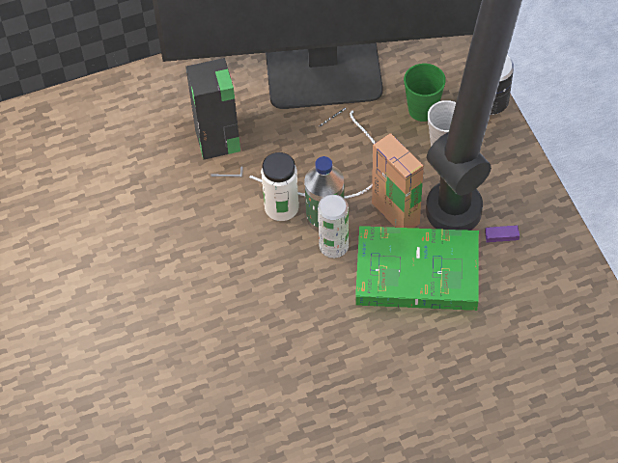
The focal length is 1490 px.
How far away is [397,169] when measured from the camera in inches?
101.05

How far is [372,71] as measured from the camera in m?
2.906

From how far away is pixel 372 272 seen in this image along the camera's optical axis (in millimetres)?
2634

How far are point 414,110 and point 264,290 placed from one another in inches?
18.42

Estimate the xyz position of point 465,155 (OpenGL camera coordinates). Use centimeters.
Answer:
(26.8, 12.9, -254.2)

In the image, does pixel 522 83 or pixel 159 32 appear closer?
pixel 159 32

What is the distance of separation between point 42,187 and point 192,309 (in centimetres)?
39.5

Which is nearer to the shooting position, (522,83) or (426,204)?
(426,204)

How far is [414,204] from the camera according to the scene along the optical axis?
8.700ft

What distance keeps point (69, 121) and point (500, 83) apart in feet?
2.717

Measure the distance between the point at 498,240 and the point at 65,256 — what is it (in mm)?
787

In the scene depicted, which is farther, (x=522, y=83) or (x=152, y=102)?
(x=522, y=83)

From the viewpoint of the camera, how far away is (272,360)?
258.1 cm

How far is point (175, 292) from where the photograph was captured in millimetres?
2659

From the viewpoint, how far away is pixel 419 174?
258.1 cm

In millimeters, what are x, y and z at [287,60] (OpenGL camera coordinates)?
(-43, 337, -2927)

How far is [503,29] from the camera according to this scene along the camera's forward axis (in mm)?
2302

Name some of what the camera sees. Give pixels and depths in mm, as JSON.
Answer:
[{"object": "jar", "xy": [280, 186], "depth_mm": 2635}, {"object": "can", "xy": [333, 226], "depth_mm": 2595}]
